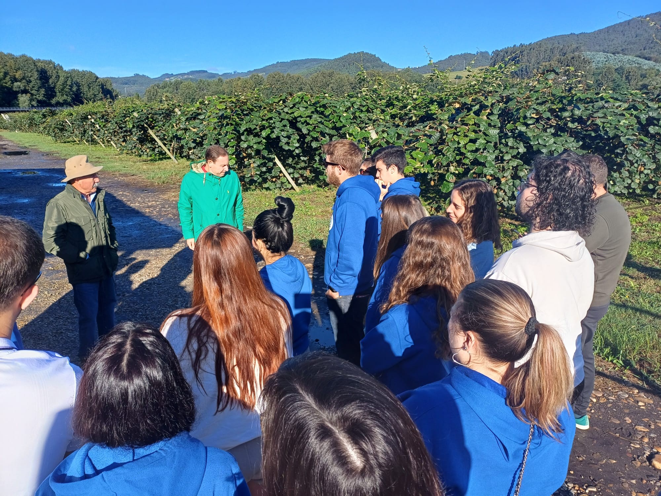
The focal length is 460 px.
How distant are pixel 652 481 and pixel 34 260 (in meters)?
3.55

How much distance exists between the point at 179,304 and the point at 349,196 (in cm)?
300

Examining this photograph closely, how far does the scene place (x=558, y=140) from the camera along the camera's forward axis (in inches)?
260

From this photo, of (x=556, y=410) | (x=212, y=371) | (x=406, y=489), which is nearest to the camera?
(x=406, y=489)

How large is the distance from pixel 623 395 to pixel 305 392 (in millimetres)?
3653

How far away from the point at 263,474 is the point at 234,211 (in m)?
4.14

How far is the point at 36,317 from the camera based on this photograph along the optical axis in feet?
16.9

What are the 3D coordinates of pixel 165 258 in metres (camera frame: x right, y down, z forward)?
(-2.56, 0.16, 7.08)

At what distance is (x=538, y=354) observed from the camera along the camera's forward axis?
139 cm

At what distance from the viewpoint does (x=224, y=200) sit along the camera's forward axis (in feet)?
15.4

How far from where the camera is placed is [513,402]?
4.56ft

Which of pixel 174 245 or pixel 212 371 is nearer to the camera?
pixel 212 371

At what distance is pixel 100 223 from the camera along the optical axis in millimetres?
3852

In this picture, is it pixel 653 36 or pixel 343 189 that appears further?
pixel 653 36

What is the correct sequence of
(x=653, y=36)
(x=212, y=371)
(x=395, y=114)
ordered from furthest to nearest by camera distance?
(x=395, y=114), (x=653, y=36), (x=212, y=371)

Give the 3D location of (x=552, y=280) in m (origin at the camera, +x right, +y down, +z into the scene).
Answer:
(1.00, 0.15, 2.06)

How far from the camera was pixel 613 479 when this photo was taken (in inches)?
111

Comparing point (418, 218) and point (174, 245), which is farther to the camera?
point (174, 245)

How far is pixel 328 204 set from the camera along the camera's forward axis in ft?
31.8

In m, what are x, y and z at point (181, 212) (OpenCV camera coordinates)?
(-1.56, -0.37, 4.79)

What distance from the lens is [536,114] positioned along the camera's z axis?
6.75 m

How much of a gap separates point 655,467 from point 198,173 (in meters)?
4.36

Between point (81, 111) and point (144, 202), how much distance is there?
64.2 feet
